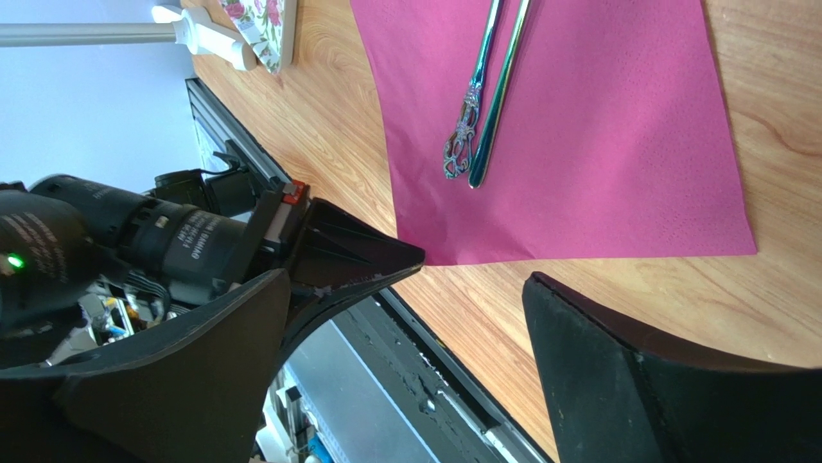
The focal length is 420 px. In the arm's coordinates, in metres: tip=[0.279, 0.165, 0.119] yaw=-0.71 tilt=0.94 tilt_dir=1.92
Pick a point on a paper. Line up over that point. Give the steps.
Paper: pixel (612, 184)
Spot straight below the gripper: (569, 199)
Gap right in the image ≈ 0.020 m
Gap up in the image ≈ 0.014 m
Image right, in the arm's axes = (cos(yaw), sin(yaw)) = (cos(-0.71), sin(-0.71)) = (0.758, -0.652)
Image up, in the arm's axes = (-sin(yaw), cos(yaw)) = (0.652, 0.758)
Move = gap right × image right + gap up × image up = 0.020 × (0.758, -0.652) + 0.014 × (0.652, 0.758) = (0.024, -0.002) m
New position = tip + move = (0.279, 0.165) + (0.024, -0.002) = (0.303, 0.163) m
Length of the move = √(0.024² + (-0.002)²) = 0.024 m
Lined up before moving (within 0.02 m)? 0.024 ≥ 0.02, so no
